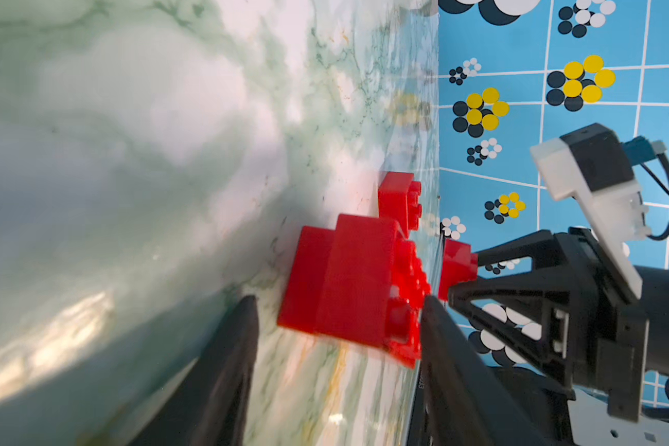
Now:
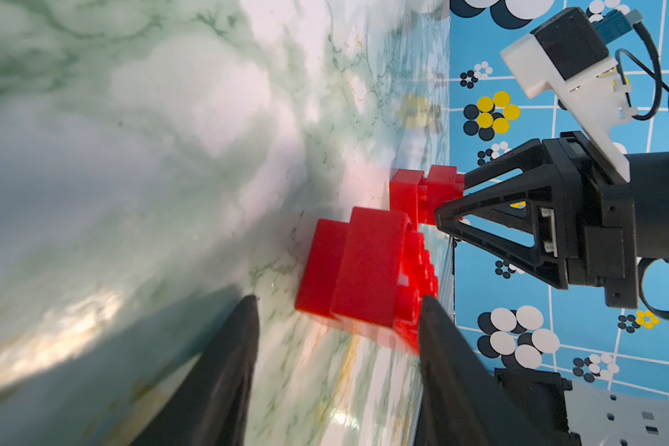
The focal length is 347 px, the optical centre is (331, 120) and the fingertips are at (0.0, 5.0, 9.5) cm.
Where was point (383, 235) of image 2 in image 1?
[372, 245]
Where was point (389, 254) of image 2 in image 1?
[378, 266]
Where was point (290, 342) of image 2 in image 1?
[272, 361]
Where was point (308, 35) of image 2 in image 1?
[288, 28]
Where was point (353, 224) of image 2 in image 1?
[339, 233]
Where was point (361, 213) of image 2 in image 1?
[348, 221]
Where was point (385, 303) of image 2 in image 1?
[375, 320]
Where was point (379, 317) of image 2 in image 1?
[369, 336]
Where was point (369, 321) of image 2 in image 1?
[358, 340]
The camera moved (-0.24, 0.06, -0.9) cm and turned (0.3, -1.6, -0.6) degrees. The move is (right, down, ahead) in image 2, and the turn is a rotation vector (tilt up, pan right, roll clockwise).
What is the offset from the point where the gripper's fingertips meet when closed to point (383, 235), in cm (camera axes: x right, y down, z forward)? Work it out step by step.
Same point in image 1: (372, 245)
Lens distortion: small
Without the rotation = (372, 245) rotated by (-0.3, 1.6, 0.6) degrees = (381, 248)
Shift in y = 248 - 235 = 13 px
Pixels from centre = 248 - 120 = 128 px
Depth = (focal length * move down - pixels from centre * move ahead) / shift = (347 * 0.06 - 128 * (-0.9)) / 13 = (20.82 - (-115.2)) / 13 = 136.02 / 13 = 10.5 cm
Right of the camera: about 1.6 cm
Down from the camera: about 3.3 cm
From the fingertips = (right, down, depth) - fingertips = (1.6, 3.3, 10.5) - (0.0, 5.0, 9.5) = (1.6, -1.7, 1.0) cm
Between the fingers? no
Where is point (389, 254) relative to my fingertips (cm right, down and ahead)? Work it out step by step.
Same point in image 1: (378, 266)
Lens distortion: small
Without the rotation = (378, 266) rotated by (-0.3, 1.6, 0.6) degrees = (386, 269)
Shift in y = 269 - 254 = 15 px
Pixels from centre = 269 - 120 = 149 px
Depth = (focal length * move down - pixels from centre * move ahead) / shift = (347 * 0.06 - 149 * (-0.9)) / 15 = (20.82 - (-134.1)) / 15 = 154.92 / 15 = 10.3 cm
Right of the camera: about 1.7 cm
Down from the camera: about 3.8 cm
From the fingertips = (right, down, depth) - fingertips = (1.7, 3.8, 10.3) - (0.0, 5.0, 9.5) = (1.7, -1.2, 0.8) cm
Between the fingers? maybe
